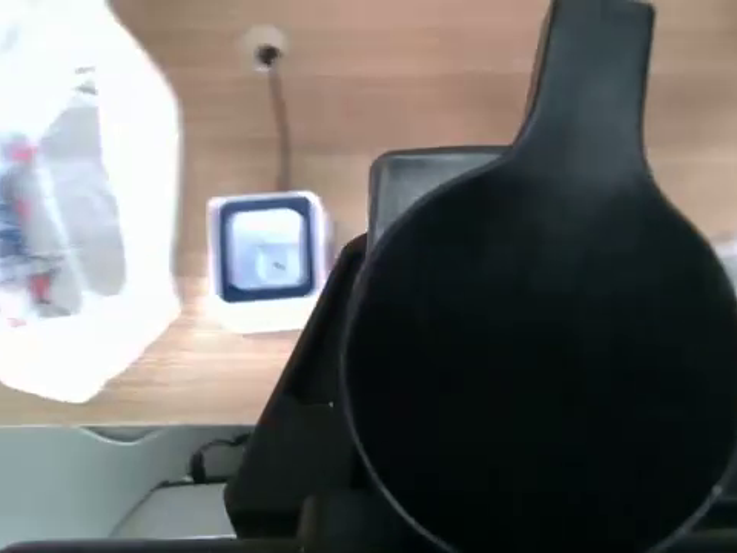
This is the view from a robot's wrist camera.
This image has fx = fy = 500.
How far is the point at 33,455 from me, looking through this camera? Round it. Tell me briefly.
The point at 33,455 is at a depth of 1.17 m.
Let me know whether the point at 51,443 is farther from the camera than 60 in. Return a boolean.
false
